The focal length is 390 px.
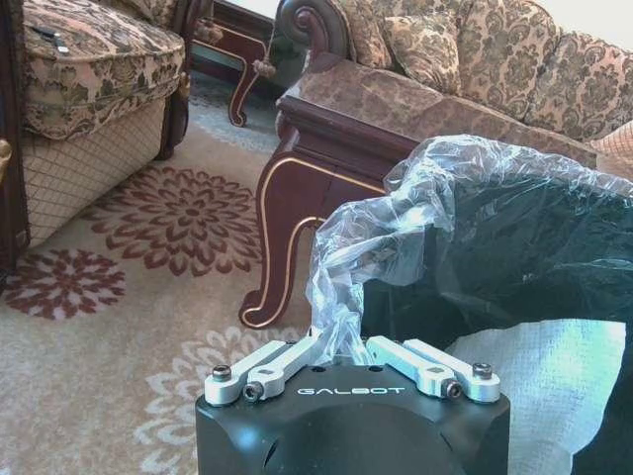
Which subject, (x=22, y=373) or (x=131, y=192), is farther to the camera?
(x=131, y=192)

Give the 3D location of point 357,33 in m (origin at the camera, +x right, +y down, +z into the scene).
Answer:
(0.170, -0.891, 1.641)

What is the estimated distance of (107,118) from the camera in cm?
78.2

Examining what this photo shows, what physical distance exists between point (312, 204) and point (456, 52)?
174.6cm

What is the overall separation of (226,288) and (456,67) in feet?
5.641

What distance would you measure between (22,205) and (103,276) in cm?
21.3

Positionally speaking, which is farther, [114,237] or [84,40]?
[114,237]

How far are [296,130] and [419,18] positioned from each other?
1.683 metres

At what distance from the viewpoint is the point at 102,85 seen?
71.7cm

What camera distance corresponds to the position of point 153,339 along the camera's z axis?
754mm

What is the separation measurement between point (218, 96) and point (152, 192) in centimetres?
120.5

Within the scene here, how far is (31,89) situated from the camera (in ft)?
2.026

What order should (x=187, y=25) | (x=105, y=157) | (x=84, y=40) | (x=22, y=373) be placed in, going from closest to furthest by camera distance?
(x=22, y=373), (x=84, y=40), (x=105, y=157), (x=187, y=25)

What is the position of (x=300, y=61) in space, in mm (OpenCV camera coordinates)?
(-80, -849, 1815)

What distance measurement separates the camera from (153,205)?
1119 mm

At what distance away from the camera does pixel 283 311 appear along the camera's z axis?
2.721 ft

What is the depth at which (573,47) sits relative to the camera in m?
2.046

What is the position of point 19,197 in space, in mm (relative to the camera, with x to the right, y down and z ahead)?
(-524, -81, 680)

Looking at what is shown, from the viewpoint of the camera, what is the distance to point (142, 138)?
3.635ft

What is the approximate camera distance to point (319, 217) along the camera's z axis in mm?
703

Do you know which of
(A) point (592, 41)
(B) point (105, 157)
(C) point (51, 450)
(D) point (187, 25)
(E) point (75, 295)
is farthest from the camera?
(A) point (592, 41)

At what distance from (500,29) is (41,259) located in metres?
2.279

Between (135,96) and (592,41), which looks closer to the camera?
(135,96)
